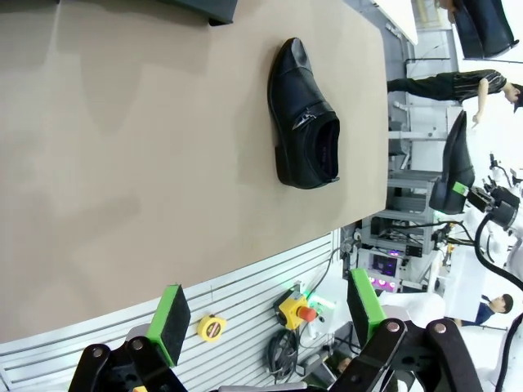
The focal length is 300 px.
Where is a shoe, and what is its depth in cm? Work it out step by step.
Position in the image: (306, 120)
Edge pixels: (272, 117), (333, 109)
Size in the image = sqrt((333 - 272)^2 + (117 - 109)^2) = 62 px
Actual size: about 10.4 cm
Depth = focal length * actual size / size in the image = 300 * 10.4 / 62 = 50.3 cm
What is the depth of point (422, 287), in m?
2.450
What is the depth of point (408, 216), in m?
2.294
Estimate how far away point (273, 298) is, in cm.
77.5
